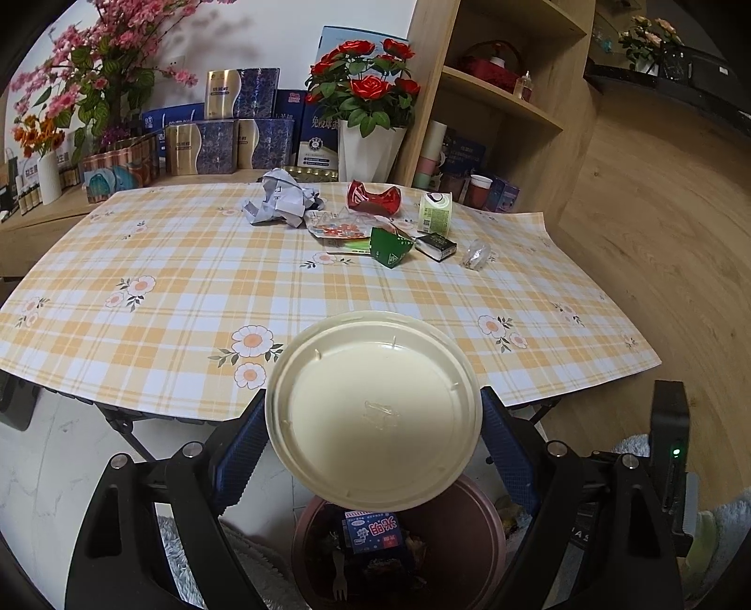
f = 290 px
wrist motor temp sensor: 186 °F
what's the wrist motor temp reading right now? The wrist motor temp reads 186 °F.
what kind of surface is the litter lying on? It's on a table with a yellow and white checked floral cover.
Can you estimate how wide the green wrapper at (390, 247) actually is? approx. 4.8 cm
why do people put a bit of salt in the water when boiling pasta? It seasons the pasta as it cooks.
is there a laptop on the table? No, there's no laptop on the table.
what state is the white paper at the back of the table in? crumpled up
